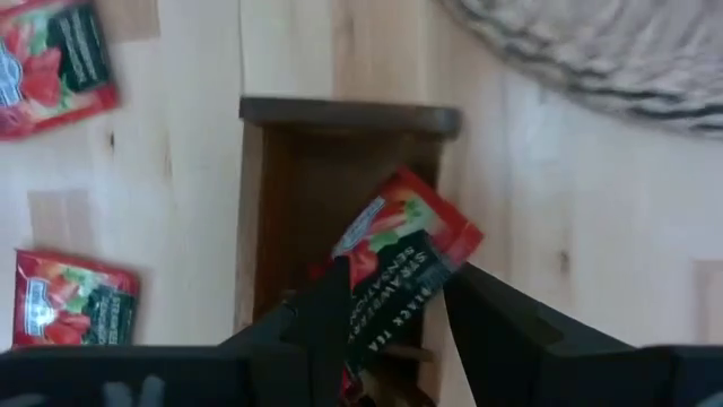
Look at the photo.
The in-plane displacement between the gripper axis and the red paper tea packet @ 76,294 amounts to 0.16 m left and 0.06 m down.
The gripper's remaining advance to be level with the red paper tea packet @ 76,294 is 0.07 m.
